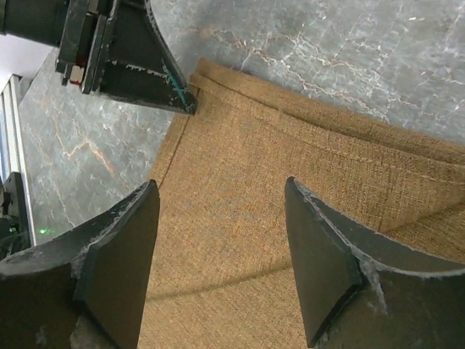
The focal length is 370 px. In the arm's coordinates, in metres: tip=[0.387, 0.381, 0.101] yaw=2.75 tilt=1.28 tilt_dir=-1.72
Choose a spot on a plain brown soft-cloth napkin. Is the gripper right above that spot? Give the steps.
Plain brown soft-cloth napkin: pixel (455, 198)
Spot straight below the gripper: (317, 211)
Gap right in the image ~ 0.072 m
Gap up in the image ~ -0.002 m
Image right, in the arm's axes = (cos(yaw), sin(yaw)) = (cos(2.75), sin(2.75)) = (-0.924, 0.382)
Image up, in the arm's axes = (-sin(yaw), cos(yaw)) = (-0.382, -0.924)
Move = gap right * image right + gap up * image up = 0.072 * (-0.924, 0.382) + (-0.002) * (-0.382, -0.924) = (-0.066, 0.029) m
Goal = tip + move = (0.387, 0.381) + (-0.066, 0.029) = (0.321, 0.410) m
Distance to move = sqrt((-0.066)**2 + 0.029**2) = 0.072 m
Lined up (within 0.02 m)? 0.072 >= 0.02, so no
